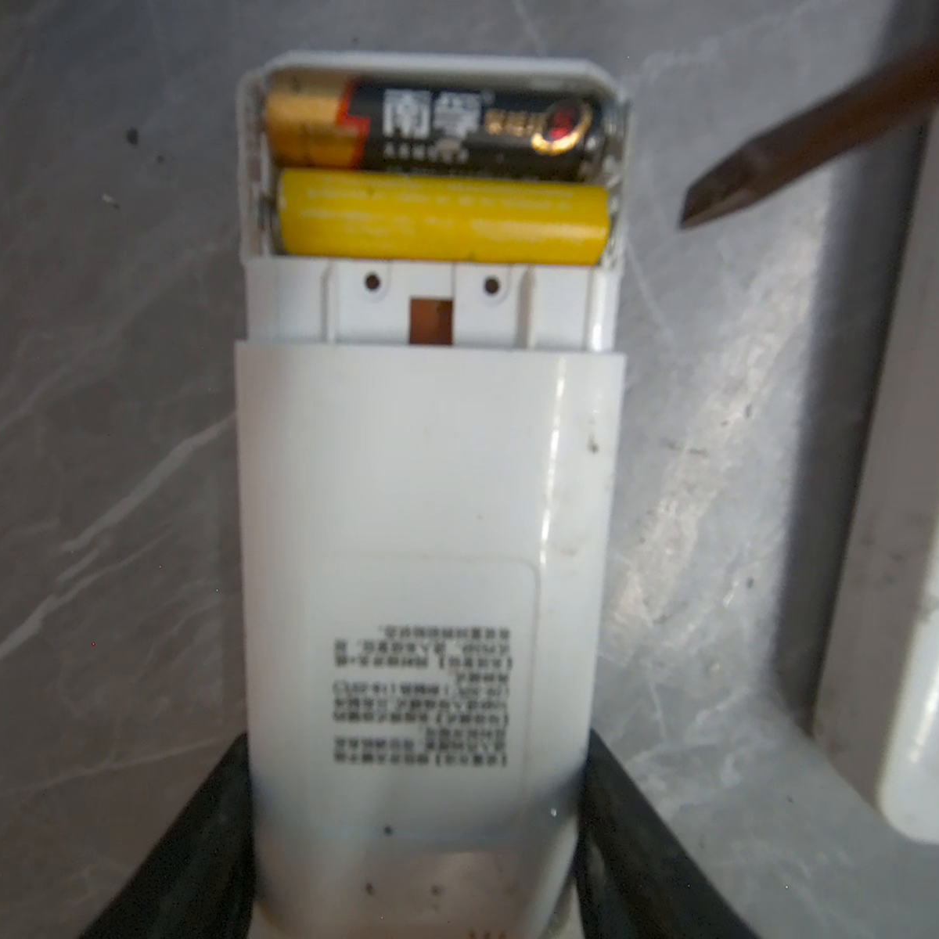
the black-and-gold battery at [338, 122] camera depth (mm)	67
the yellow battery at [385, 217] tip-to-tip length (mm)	43
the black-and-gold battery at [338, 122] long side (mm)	44
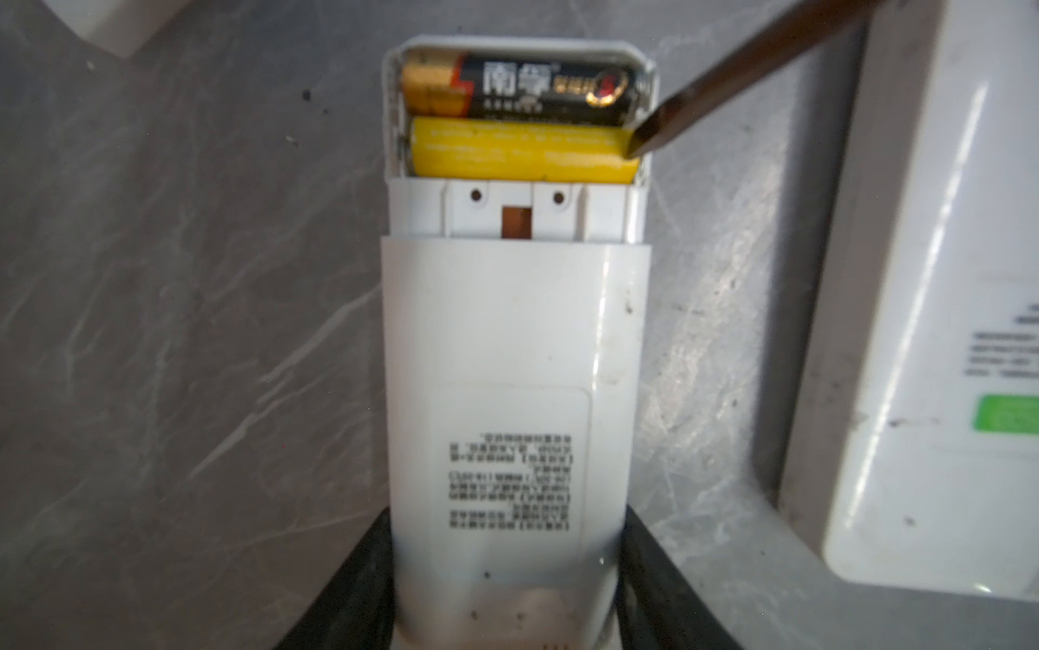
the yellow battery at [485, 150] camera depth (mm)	68
